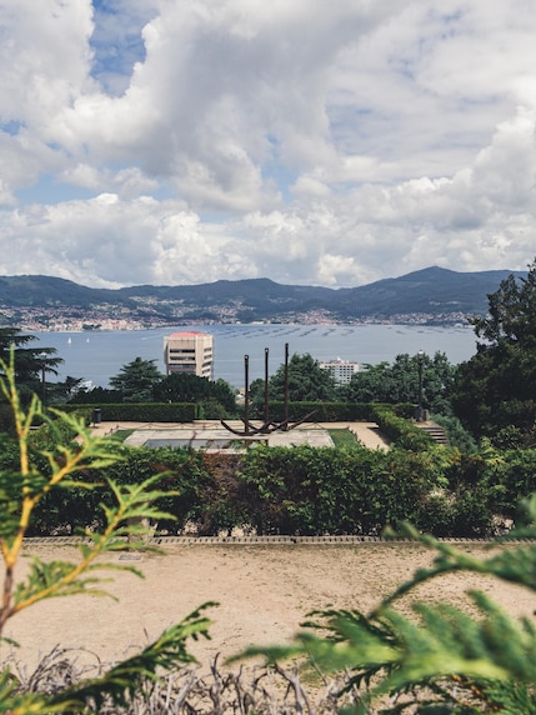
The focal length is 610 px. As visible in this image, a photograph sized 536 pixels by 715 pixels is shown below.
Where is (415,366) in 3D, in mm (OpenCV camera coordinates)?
(8938, 585, 37268)

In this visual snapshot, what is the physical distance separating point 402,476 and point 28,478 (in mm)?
10230

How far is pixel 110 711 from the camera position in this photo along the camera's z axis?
9.71 feet

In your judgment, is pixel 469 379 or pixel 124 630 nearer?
pixel 124 630

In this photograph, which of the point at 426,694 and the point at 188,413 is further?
the point at 188,413

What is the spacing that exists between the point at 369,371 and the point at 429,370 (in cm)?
386

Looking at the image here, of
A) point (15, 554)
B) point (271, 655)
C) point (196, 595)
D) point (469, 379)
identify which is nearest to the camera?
point (271, 655)

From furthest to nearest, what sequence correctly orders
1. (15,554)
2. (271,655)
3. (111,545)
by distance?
(111,545), (15,554), (271,655)

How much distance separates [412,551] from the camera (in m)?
10.2

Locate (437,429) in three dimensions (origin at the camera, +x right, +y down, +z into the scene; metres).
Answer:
(7.25, 3.08, 26.22)

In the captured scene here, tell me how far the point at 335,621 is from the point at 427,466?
34.0 feet

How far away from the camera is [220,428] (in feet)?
89.0

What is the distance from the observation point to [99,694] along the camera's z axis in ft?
6.77

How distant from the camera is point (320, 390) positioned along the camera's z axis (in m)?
39.3

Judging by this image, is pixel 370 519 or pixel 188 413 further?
pixel 188 413

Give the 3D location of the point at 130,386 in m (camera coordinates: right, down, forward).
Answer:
(-9.61, 2.07, 42.78)

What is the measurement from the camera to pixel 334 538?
10951 millimetres

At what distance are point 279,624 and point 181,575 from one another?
7.34 feet

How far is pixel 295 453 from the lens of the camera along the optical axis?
462 inches

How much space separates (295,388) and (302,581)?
95.9ft

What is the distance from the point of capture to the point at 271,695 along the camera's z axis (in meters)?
3.10

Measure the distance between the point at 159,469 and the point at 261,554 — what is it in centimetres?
262

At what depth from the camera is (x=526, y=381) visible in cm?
2663
